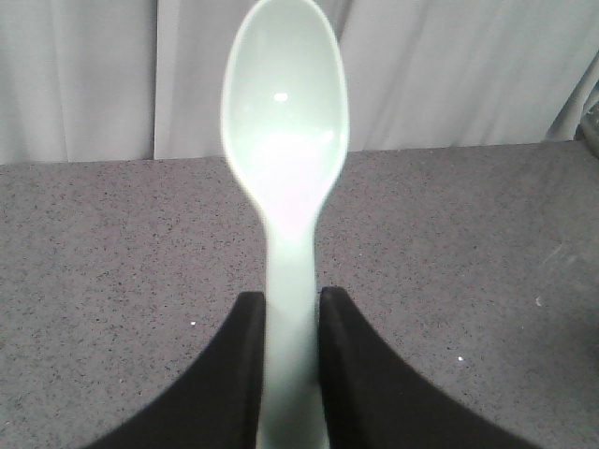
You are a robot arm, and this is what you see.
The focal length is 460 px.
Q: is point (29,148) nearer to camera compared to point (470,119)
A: yes
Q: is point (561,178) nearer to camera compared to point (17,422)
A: no
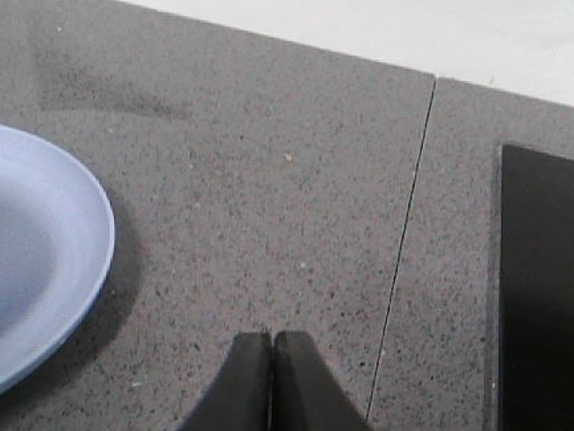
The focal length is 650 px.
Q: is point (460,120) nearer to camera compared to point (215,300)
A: no
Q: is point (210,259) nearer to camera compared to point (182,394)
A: no
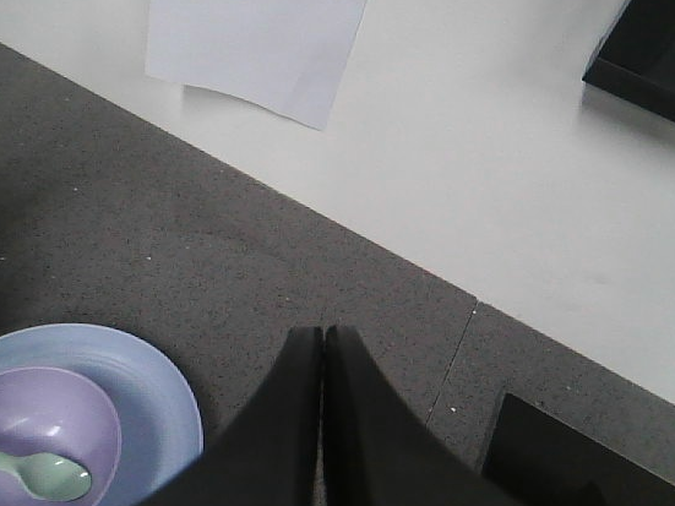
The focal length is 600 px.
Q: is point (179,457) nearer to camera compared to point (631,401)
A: yes
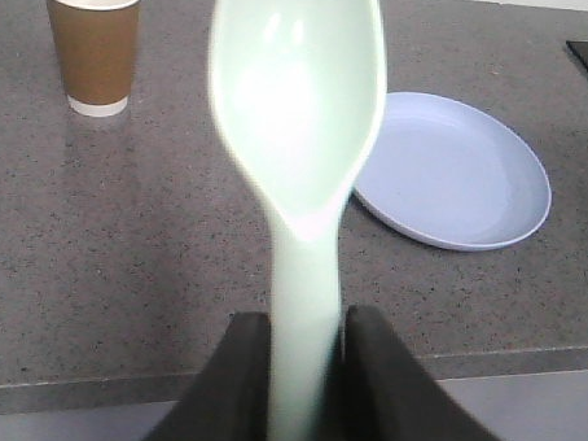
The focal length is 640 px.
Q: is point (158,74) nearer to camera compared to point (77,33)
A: no
